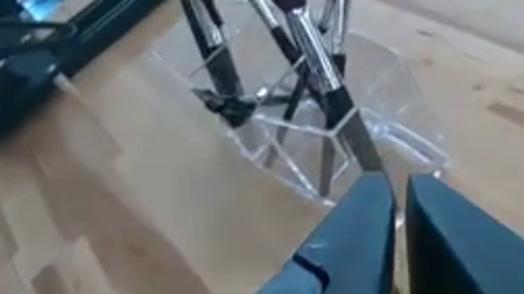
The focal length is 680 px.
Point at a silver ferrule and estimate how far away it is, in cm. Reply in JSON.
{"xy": [324, 75], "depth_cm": 33.3}
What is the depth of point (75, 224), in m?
0.465
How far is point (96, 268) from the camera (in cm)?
42.2
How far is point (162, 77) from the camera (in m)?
0.559
